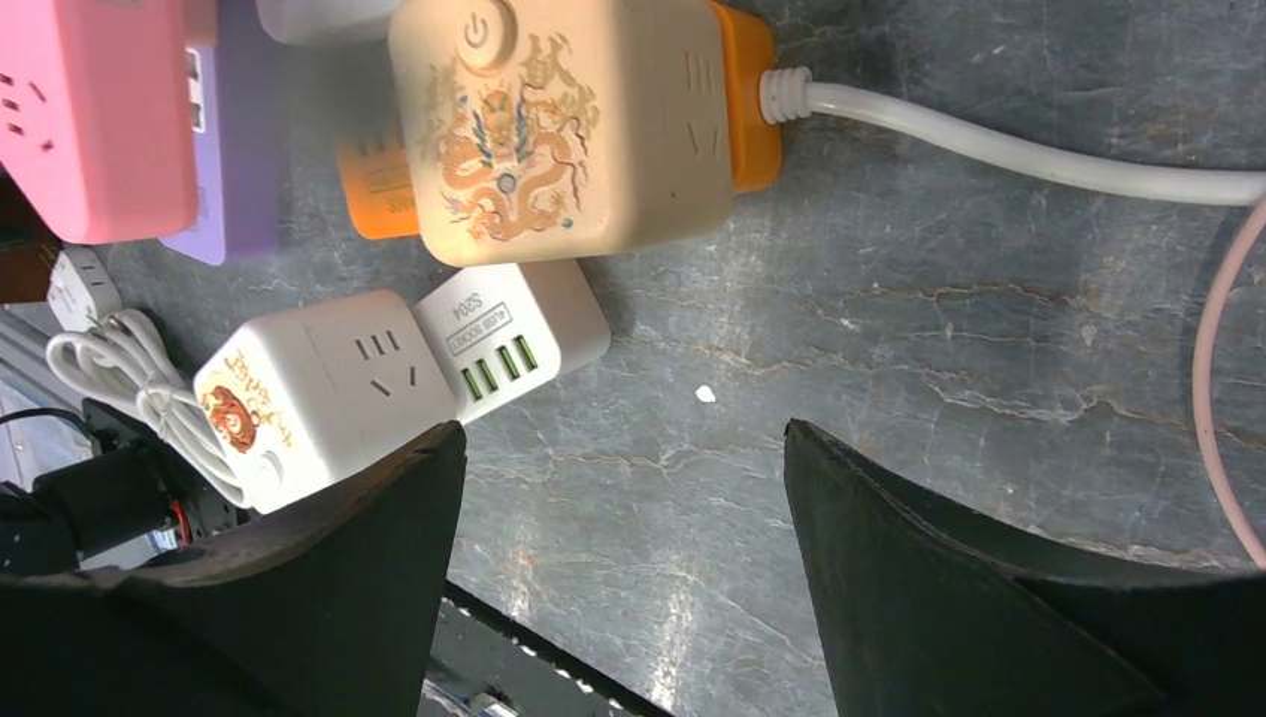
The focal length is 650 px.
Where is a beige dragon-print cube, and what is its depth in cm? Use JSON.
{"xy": [562, 129], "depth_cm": 12.0}
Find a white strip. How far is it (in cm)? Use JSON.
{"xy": [321, 389], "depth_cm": 19.7}
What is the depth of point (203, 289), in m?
0.374
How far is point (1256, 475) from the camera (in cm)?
15.4
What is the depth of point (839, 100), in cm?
16.5
